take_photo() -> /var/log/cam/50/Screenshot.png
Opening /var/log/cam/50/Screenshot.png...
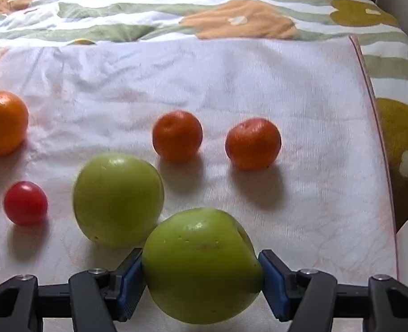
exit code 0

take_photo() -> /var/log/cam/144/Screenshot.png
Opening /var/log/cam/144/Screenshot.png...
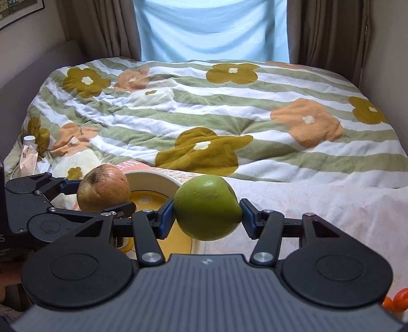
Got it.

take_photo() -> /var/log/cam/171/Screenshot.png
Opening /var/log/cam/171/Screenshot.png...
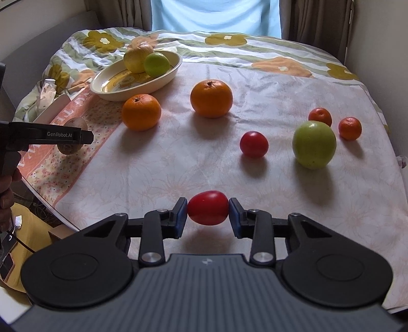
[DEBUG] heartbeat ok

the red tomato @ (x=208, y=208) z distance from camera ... 0.128 metres
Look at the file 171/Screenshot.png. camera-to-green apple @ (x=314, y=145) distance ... 0.177 metres
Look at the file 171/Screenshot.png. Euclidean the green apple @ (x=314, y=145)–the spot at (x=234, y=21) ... 1.560 metres
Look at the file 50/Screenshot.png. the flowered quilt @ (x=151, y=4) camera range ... 0.875 metres
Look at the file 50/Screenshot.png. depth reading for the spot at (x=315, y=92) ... 0.287 metres
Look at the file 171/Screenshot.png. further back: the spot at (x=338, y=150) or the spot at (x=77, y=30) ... the spot at (x=77, y=30)
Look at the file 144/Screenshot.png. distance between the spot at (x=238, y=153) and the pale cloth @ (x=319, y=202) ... 0.328 metres
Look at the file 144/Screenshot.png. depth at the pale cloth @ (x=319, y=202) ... 0.239 metres
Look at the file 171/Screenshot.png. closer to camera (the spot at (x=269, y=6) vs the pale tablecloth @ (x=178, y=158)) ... the pale tablecloth @ (x=178, y=158)
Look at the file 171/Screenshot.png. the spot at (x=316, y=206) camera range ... 0.172 metres
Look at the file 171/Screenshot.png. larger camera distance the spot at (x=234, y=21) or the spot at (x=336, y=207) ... the spot at (x=234, y=21)
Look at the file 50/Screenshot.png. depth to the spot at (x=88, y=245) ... 0.199 metres
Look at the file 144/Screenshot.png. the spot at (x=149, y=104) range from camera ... 0.809 metres
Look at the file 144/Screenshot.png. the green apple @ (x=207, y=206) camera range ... 0.114 metres
